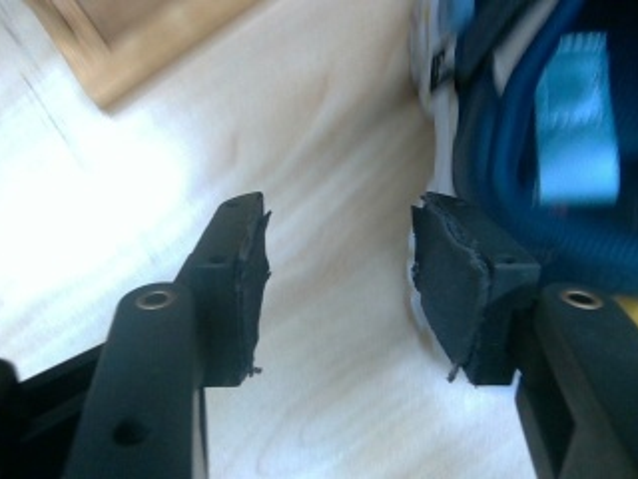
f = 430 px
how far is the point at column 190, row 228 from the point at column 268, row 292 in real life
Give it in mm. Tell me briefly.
About 46 millimeters.
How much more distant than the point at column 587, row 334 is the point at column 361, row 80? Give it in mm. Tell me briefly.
135 millimeters, approximately.
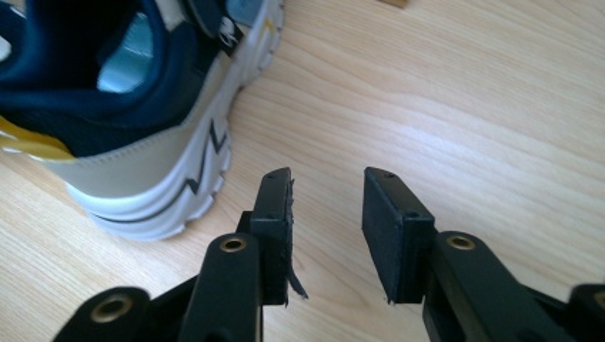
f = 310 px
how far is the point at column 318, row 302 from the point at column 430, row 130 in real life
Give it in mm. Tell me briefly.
About 121 millimeters.
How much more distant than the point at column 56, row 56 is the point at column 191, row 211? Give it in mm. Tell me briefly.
38 millimeters, approximately.
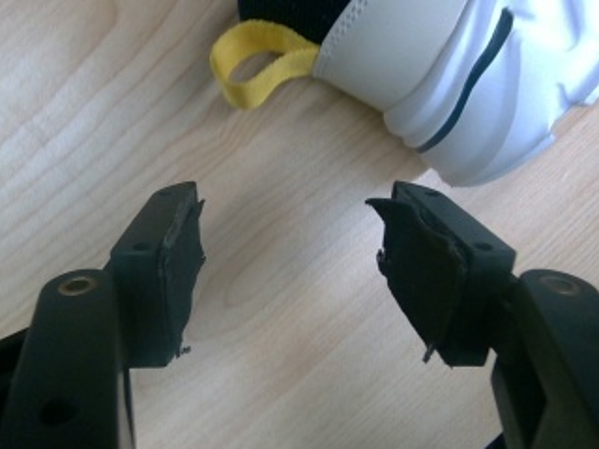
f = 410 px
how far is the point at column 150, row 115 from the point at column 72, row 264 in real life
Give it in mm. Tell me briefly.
About 71 millimeters.
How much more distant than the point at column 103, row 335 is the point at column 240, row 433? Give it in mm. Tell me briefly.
115 millimeters, approximately.
